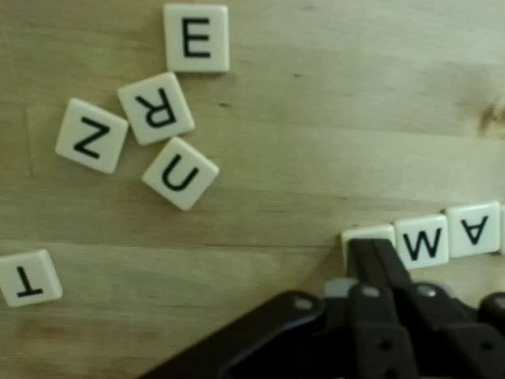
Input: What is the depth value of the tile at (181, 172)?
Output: That's 0.156 metres.
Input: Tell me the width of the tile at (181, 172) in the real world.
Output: Close to 0.018 metres.
